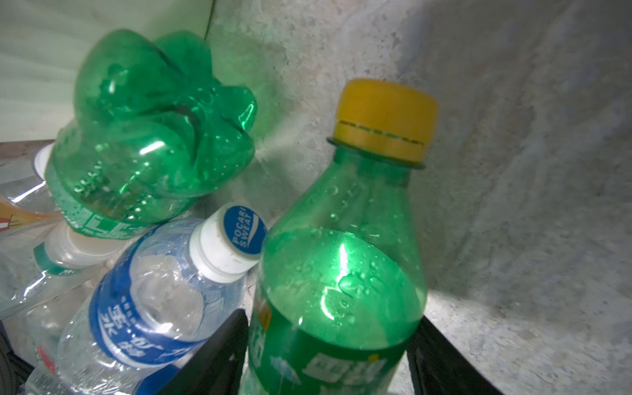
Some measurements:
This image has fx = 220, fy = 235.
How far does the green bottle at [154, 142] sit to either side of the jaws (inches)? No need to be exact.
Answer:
2 inches to the left, roughly.
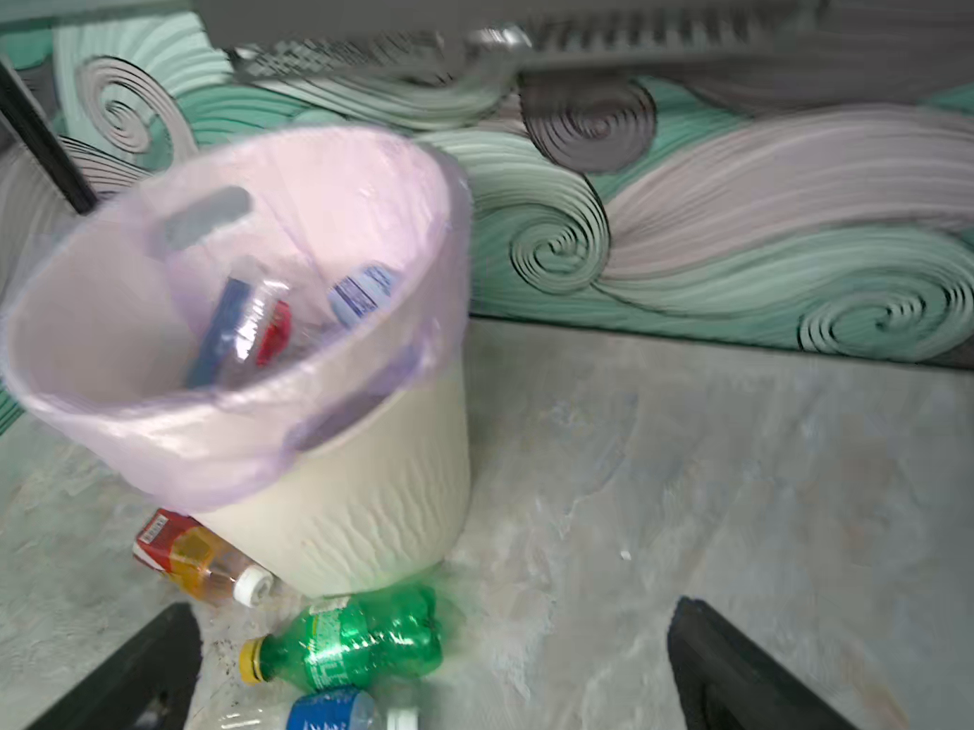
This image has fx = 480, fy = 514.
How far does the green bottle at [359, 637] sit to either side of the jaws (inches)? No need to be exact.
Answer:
2 inches to the left, roughly.
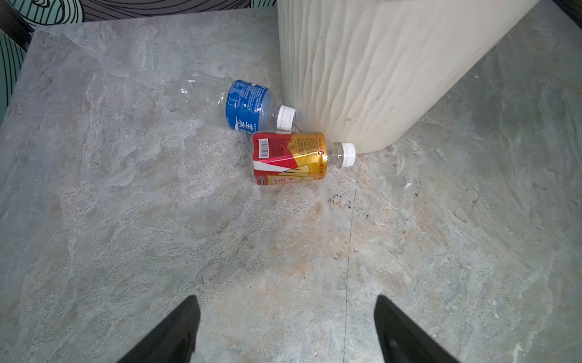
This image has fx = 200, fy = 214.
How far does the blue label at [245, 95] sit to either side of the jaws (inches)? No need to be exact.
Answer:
2 inches to the left, roughly.
